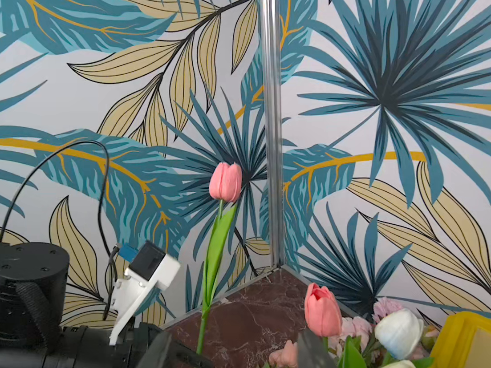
Operator: Do you need to move left to be aligned with the bloom at (224,187)? Answer yes or no.
Robot: yes
Operator: What's the depth to the bloom at (224,187)? Answer in a sentence.
Robot: The bloom at (224,187) sits about 33.0 centimeters away.
